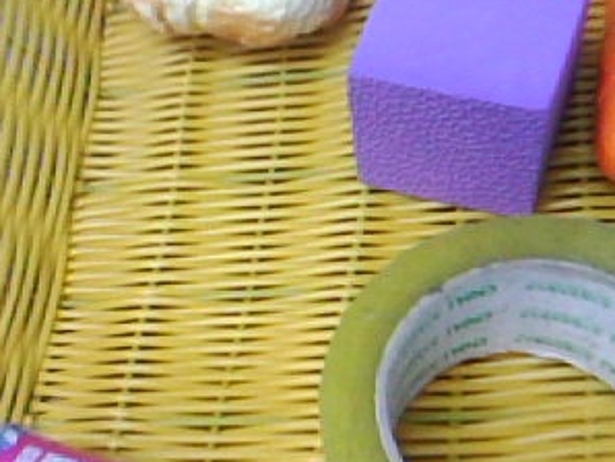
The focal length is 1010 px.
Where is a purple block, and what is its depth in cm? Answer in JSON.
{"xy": [463, 62], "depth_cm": 29.3}
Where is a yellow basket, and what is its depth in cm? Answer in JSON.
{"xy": [114, 229], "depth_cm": 36.1}
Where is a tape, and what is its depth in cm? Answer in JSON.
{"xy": [587, 295], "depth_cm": 27.5}
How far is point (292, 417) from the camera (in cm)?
31.6
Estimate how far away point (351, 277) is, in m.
0.335
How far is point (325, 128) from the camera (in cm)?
36.6
